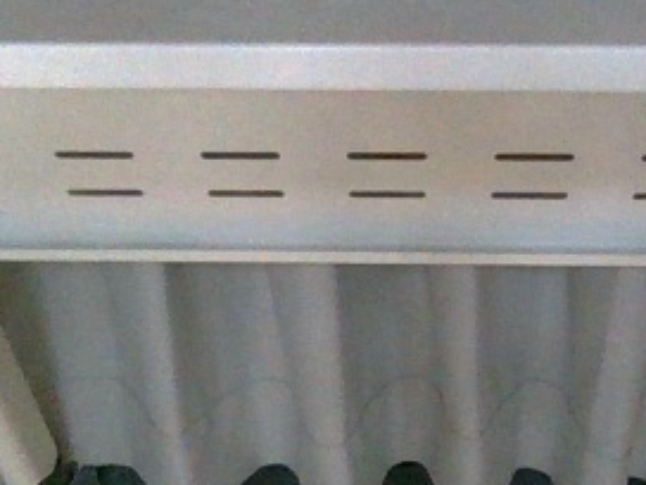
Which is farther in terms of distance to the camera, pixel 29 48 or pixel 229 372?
pixel 229 372

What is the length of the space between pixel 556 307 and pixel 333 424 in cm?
19.5

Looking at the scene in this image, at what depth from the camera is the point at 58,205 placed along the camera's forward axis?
56.6 cm

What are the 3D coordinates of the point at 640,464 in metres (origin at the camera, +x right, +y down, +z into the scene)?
(0.264, 0.185, 0.769)

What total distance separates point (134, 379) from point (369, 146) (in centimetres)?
31.2

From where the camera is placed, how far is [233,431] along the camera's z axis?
78.0cm

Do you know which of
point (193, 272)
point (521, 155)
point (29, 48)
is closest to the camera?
point (29, 48)

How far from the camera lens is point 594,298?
639mm

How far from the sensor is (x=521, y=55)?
356mm

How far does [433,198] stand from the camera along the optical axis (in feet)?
1.85

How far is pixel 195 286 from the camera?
28.39 inches

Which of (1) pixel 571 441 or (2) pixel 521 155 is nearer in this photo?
(2) pixel 521 155

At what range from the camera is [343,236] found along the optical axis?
0.58 m

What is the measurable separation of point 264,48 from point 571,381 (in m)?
0.44

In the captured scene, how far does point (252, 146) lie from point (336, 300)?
0.18m

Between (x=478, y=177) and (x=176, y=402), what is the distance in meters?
0.31

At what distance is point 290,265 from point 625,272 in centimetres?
22.9

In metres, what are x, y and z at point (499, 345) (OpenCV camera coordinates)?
(0.131, 0.076, 0.692)

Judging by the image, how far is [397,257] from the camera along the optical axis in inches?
23.19

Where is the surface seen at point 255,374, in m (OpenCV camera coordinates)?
(-0.053, 0.106, 0.763)

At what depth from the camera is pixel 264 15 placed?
0.39m

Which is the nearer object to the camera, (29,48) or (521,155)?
(29,48)

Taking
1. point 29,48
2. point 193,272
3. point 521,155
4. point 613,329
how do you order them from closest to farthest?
point 29,48 < point 521,155 < point 613,329 < point 193,272
